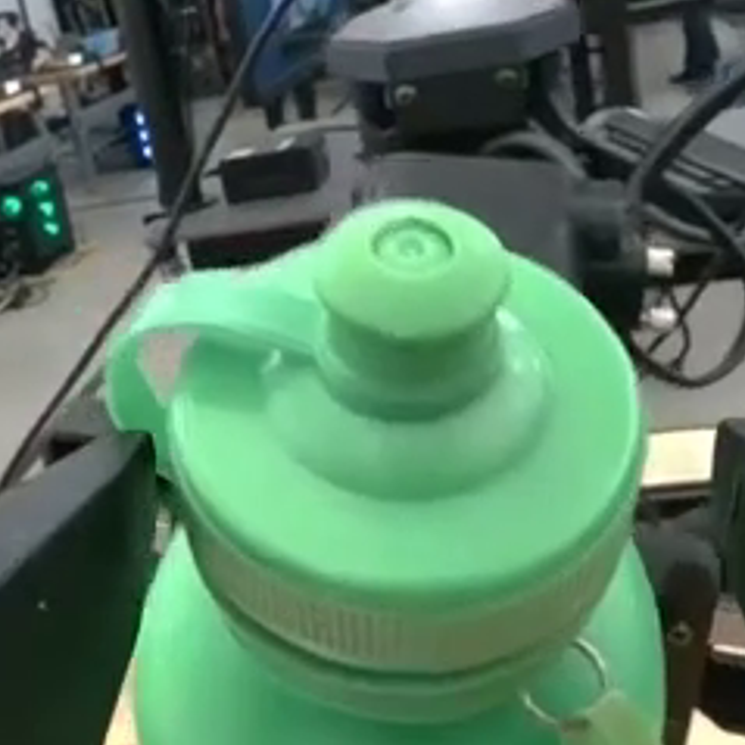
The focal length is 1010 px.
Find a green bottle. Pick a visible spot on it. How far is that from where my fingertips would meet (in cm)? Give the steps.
Where the fingertips would meet: at (432, 458), depth ≈ 11.0 cm
Green bottle: at (403, 643), depth ≈ 9.2 cm
Ahead = object depth - fingertip depth = 9.2 - 11.0 = -1.8 cm
Right of the fingertips ≈ -0.4 cm
Down from the fingertips ≈ 1.4 cm
Distance = √(ahead² + right² + down²) = √((-1.8)² + (-0.4)² + 1.4²) = 2.3 cm
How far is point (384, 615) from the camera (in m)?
0.090
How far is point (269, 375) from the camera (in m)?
0.100
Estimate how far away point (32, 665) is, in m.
0.075
